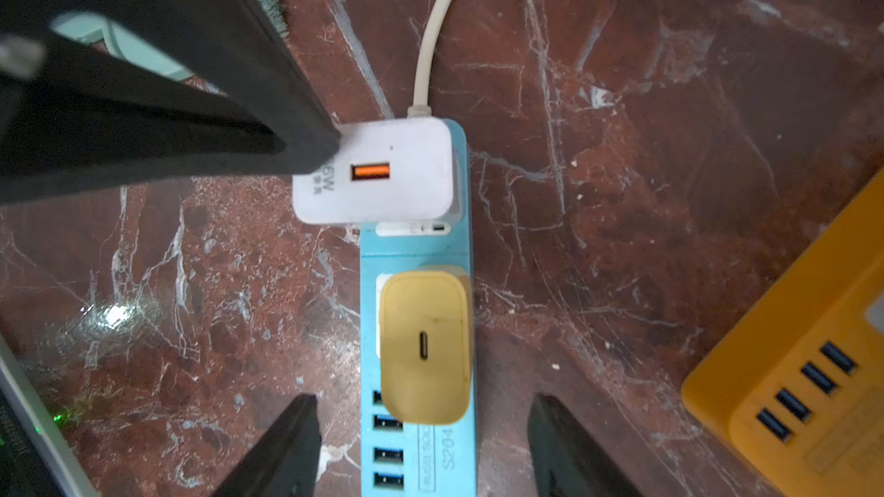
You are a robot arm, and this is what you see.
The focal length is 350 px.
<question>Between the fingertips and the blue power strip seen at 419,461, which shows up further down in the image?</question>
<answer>the blue power strip seen at 419,461</answer>
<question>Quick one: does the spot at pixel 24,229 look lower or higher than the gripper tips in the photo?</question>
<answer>higher</answer>
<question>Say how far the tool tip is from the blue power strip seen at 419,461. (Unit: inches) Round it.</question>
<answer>3</answer>
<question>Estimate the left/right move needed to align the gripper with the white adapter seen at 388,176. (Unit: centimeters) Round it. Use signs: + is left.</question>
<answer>+1</answer>
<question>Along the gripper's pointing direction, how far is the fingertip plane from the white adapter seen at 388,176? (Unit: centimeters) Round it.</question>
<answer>3</answer>
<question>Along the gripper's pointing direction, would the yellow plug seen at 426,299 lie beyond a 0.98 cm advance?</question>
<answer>yes</answer>
